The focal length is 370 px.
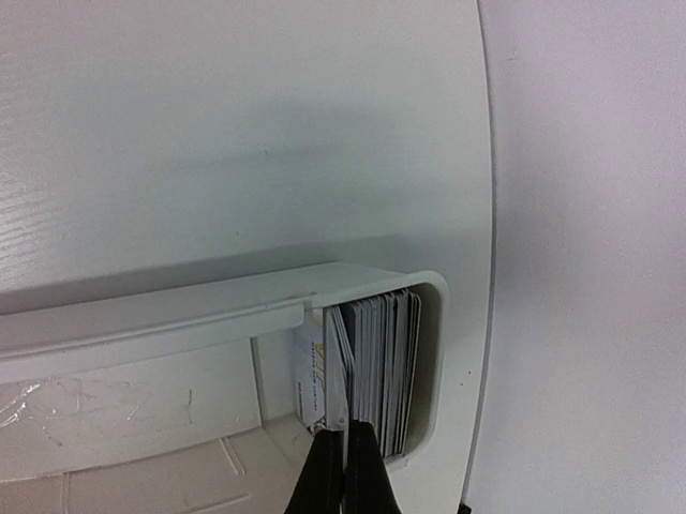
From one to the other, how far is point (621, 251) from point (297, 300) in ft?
0.75

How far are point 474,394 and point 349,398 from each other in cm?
21.1

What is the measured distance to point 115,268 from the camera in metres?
0.14

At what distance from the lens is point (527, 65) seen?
231 mm

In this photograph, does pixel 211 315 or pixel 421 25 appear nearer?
pixel 211 315

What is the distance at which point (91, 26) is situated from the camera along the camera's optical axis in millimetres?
109

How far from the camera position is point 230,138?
154mm

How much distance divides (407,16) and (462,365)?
257mm

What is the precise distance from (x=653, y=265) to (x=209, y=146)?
276 mm

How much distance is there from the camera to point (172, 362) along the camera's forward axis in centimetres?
15.2

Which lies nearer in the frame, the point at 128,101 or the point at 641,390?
the point at 128,101

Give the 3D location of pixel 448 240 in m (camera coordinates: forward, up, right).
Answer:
(0.240, 0.012, 0.076)

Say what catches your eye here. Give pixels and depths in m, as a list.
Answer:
- white tray (161,315): 0.106 m

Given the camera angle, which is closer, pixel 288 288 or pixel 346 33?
pixel 288 288

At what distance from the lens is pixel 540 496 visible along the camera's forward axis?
0.29 m

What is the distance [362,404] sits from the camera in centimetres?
14.2

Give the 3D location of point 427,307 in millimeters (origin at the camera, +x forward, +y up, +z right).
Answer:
(151, -21, 38)

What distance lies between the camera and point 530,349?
11.31 inches
